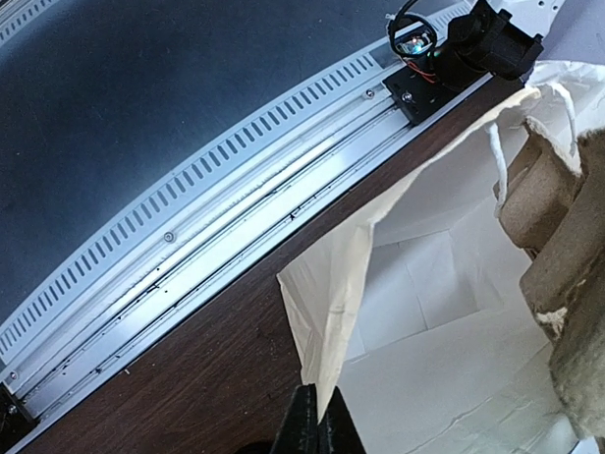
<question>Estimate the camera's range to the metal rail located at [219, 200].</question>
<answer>0.330m.</answer>
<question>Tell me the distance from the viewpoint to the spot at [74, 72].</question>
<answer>0.305m.</answer>
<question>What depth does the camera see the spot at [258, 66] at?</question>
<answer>0.346m.</answer>
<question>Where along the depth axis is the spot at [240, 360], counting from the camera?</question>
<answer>0.324m.</answer>
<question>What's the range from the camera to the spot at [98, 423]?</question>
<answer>0.288m.</answer>
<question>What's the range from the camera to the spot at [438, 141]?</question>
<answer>0.383m.</answer>
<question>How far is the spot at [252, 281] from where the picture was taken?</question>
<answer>0.332m.</answer>
